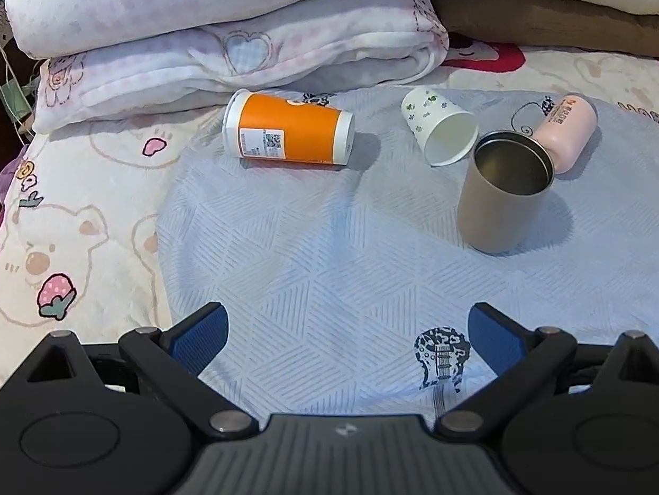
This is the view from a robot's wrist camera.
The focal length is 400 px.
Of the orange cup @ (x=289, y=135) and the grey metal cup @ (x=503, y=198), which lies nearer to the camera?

grey metal cup

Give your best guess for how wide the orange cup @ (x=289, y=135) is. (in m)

0.070

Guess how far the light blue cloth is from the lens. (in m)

0.387

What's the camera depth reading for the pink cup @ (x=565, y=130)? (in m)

0.396

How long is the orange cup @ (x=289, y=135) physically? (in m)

0.145

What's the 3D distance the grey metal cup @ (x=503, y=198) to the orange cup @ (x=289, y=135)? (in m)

0.229

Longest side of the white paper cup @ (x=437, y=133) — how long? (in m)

0.095

